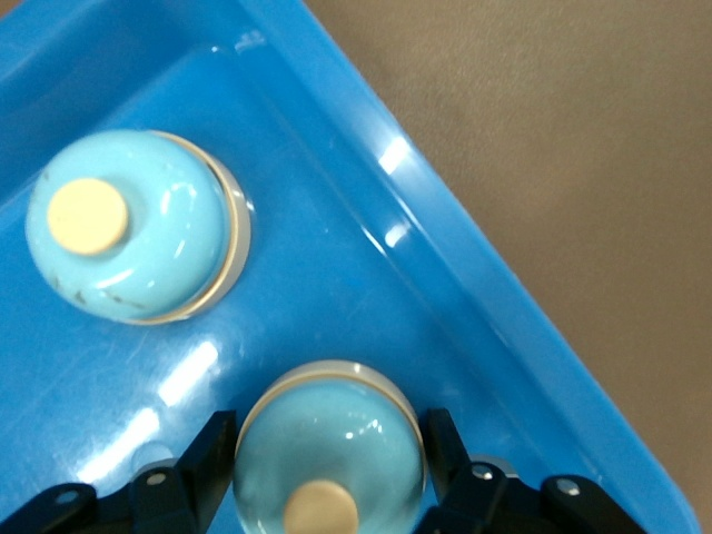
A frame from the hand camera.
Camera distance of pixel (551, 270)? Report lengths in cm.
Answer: 15.4cm.
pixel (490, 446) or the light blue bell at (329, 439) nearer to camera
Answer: The light blue bell at (329, 439).
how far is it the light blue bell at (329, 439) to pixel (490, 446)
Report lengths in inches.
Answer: 2.6in.
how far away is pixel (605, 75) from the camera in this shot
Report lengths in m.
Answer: 0.152m.
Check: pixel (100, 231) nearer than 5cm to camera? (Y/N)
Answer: N.
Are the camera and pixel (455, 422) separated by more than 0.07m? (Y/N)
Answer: Y.
